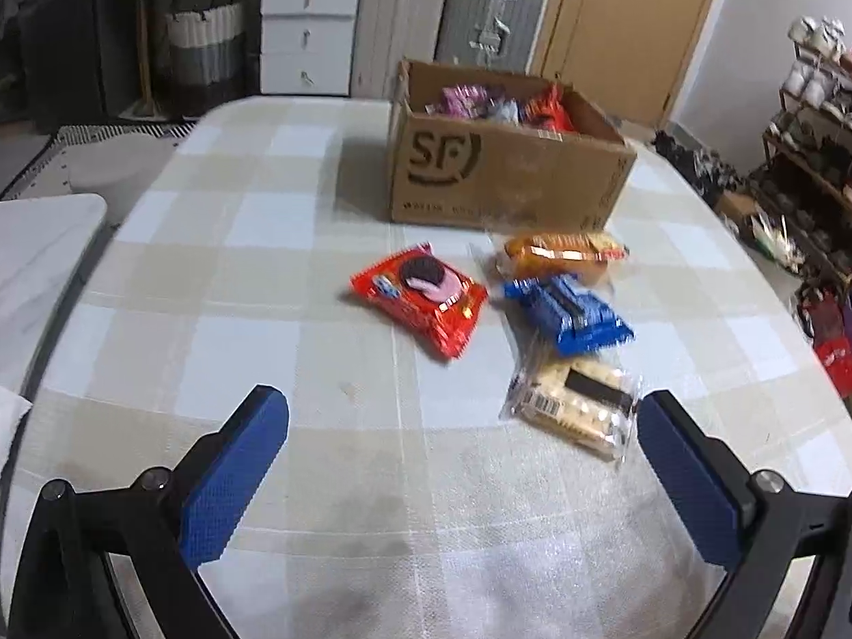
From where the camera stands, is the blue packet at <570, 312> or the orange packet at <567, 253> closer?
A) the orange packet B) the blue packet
B) the blue packet

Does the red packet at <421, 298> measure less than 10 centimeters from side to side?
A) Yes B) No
A) Yes

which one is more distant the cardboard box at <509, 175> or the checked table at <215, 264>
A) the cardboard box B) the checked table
A) the cardboard box

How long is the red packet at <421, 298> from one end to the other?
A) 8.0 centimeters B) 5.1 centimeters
A) 8.0 centimeters

